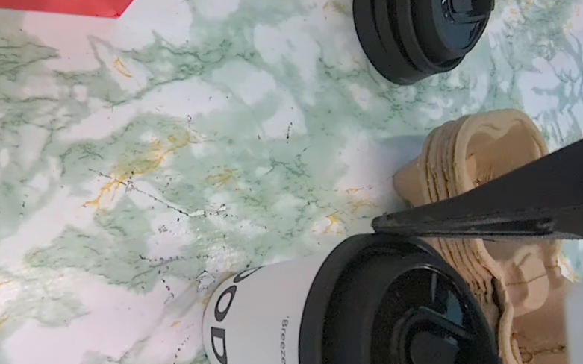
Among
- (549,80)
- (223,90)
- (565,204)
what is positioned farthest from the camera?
(549,80)

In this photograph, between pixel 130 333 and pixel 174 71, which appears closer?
pixel 130 333

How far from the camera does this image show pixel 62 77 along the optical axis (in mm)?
245

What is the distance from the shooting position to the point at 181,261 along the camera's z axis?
27.1cm

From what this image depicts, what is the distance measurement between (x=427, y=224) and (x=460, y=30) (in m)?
0.24

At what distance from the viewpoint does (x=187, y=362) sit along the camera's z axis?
26.2 centimetres

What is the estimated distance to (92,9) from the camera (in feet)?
0.83

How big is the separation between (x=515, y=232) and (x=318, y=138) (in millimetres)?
175

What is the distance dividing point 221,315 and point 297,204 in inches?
4.24

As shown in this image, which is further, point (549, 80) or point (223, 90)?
point (549, 80)

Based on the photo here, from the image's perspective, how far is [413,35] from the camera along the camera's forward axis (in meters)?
0.37

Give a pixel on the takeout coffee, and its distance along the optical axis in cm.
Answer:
(261, 333), 20.4 cm

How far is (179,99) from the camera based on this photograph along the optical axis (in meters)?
0.29

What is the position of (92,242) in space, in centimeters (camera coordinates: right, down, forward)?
(-10.1, 2.9, 24.1)

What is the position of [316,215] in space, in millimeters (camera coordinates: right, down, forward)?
(15, 21, 341)

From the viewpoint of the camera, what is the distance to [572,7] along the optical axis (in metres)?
0.65

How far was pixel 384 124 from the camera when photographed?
1.317 ft

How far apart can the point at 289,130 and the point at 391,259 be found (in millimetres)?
158
